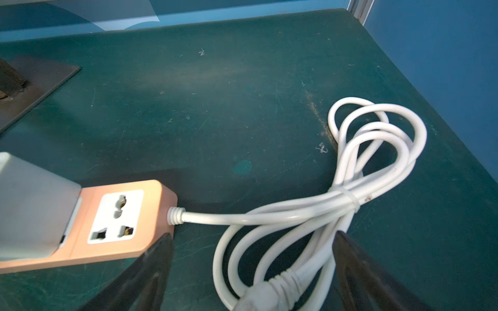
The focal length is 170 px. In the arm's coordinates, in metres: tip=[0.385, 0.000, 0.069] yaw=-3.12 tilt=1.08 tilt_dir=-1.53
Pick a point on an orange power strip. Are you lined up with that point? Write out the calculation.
Orange power strip: pixel (121, 215)
Spot straight below the gripper: (252, 256)
Offset right in the image ~ -0.105 m
Offset up in the image ~ 0.023 m
Image right, in the arm's axes = (cos(yaw), sin(yaw)) = (cos(-3.12), sin(-3.12)) = (-1.000, -0.022)
Image up, in the arm's axes = (-sin(yaw), cos(yaw)) = (0.022, -1.000)
Move = offset right * image right + offset up * image up = -0.105 * (-1.000, -0.022) + 0.023 * (0.022, -1.000) = (0.106, -0.021) m
New position = tip + move = (0.385, 0.000) + (0.106, -0.021) = (0.491, -0.021) m
Length of the move = sqrt(0.106**2 + (-0.021)**2) = 0.108 m
Lined up (within 0.02 m)? 0.108 >= 0.02, so no
